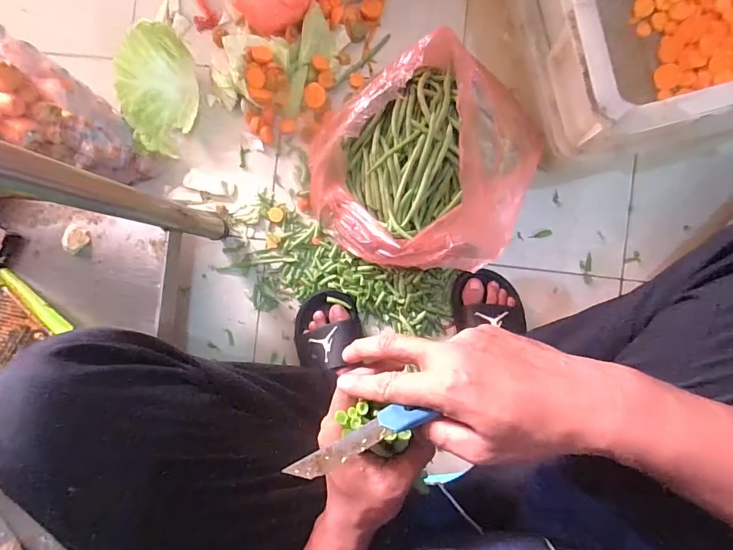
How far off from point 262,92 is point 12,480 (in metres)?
0.623

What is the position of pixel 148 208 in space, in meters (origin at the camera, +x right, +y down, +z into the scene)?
(-0.261, -0.079, 0.490)

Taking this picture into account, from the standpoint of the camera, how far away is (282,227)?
2.354 feet

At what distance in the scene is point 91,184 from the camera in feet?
1.332

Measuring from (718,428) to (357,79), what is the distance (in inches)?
26.35

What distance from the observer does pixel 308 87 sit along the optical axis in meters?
0.693

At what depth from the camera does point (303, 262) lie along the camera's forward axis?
0.707m

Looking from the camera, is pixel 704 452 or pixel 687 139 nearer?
pixel 704 452

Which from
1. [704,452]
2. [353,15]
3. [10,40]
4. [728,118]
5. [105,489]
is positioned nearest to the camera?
[704,452]

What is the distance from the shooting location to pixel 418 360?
27.6 cm

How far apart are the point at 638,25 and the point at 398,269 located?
48.0cm

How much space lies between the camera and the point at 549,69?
562 millimetres

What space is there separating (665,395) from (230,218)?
26.08 inches

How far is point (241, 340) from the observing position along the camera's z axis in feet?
2.383

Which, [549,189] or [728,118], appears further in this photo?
[549,189]

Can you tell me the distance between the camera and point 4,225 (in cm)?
56.4

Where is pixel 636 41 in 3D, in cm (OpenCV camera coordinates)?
(37.5, -32.5, 56.8)

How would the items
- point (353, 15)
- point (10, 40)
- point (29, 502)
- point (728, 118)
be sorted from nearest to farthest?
point (29, 502)
point (728, 118)
point (10, 40)
point (353, 15)

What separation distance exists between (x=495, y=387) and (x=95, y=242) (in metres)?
0.571

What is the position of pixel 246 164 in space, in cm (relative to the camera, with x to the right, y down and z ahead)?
(-21.4, -19.8, 73.0)

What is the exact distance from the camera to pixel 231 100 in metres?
0.717

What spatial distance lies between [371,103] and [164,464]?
1.506 ft
